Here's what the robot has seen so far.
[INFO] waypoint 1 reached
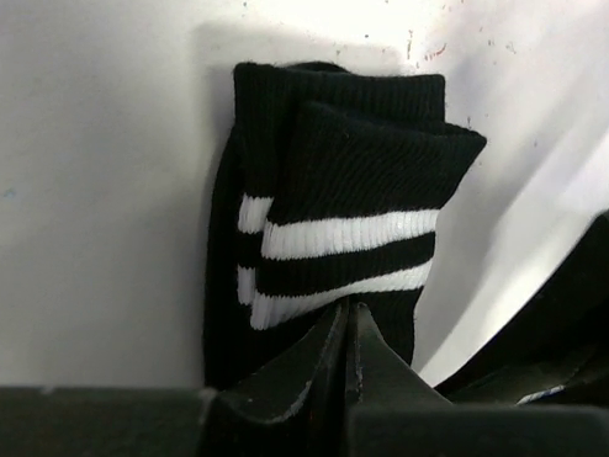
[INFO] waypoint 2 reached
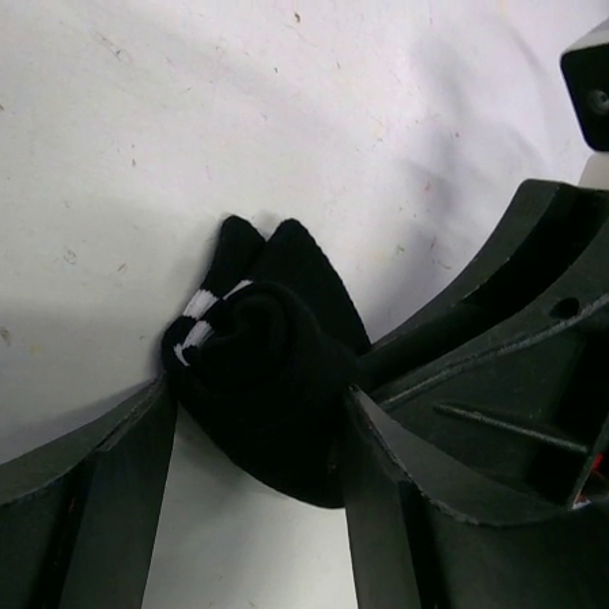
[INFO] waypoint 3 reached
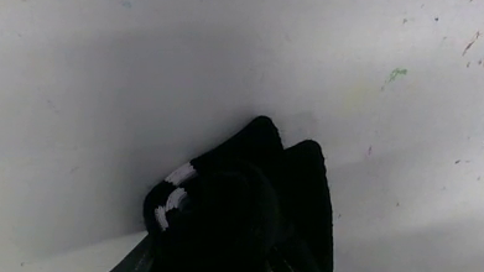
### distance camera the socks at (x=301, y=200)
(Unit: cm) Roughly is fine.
16

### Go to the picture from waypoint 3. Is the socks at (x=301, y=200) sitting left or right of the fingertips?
right

